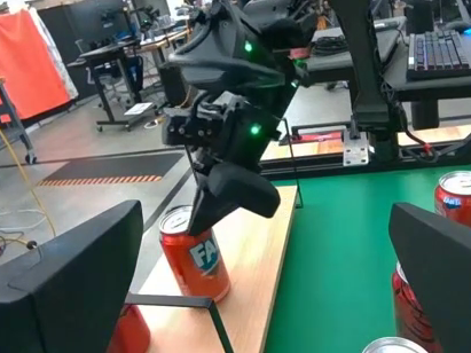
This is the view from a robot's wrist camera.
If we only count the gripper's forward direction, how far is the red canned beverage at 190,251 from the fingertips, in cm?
Close to 27.9 centimetres.
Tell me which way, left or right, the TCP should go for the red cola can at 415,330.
Confirmed: right.
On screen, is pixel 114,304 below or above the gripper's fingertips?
In the shot, pixel 114,304 is below the gripper's fingertips.
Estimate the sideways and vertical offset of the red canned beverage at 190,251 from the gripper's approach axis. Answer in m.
Go 0.062 metres to the left and 0.206 metres down.
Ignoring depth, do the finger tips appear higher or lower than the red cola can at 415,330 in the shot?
The finger tips are higher in the shot.
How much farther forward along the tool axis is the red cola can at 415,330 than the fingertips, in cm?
17.6 centimetres more.
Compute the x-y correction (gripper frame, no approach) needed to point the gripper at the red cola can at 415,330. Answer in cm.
The in-plane displacement from the gripper axis to the red cola can at 415,330 amounts to 16.2 centimetres to the right and 22.4 centimetres down.
